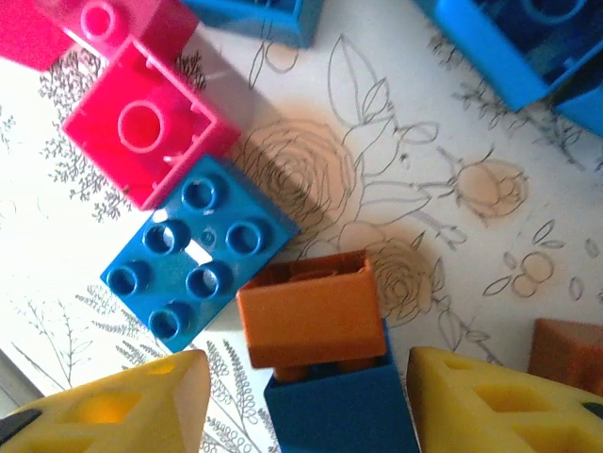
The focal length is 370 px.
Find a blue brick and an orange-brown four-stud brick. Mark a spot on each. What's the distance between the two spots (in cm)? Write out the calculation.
Blue brick: at (217, 230), depth ~ 9.6 cm
Orange-brown four-stud brick: at (308, 310), depth ~ 8.2 cm
Offset in the image plane ~ 3.0 cm
Depth offset = 9.6 - 8.2 = 1.4 cm
Distance = sqrt(offset in the image plane**2 + depth offset**2) = sqrt(3.0**2 + 1.4**2) = 3.3 cm
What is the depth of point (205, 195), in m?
0.095
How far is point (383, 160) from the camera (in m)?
0.107
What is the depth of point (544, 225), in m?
0.102
